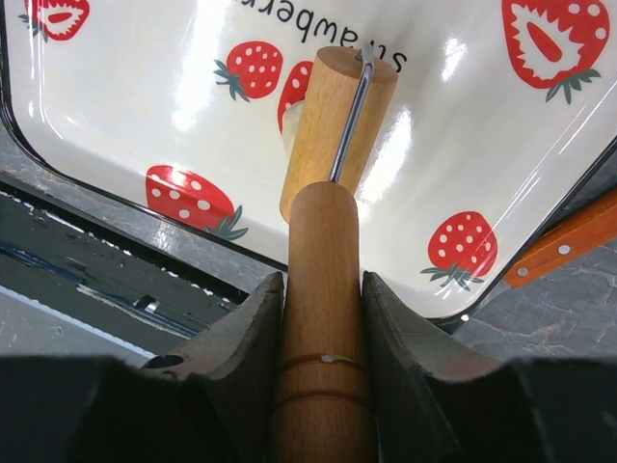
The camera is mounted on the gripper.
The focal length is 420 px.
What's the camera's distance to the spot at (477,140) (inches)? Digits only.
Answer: 9.7
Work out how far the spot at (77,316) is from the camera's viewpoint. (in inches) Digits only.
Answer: 16.3
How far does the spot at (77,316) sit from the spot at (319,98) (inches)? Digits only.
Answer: 13.8
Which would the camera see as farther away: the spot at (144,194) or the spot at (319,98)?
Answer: spot at (144,194)
